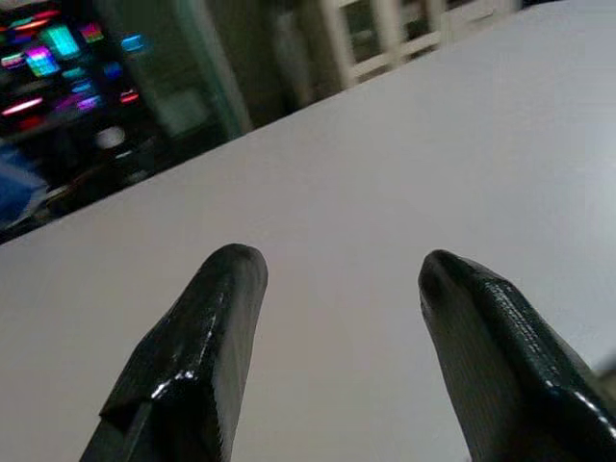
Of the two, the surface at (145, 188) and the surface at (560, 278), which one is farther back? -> the surface at (145, 188)
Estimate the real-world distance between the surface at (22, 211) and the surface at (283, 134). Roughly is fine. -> around 595 millimeters
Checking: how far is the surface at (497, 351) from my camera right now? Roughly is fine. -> around 65 millimeters
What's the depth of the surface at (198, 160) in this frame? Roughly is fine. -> around 856 millimeters
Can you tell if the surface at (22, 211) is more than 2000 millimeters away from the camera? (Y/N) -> N
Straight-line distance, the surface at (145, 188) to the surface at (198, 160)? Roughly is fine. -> around 127 millimeters
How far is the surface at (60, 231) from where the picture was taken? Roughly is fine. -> around 819 millimeters
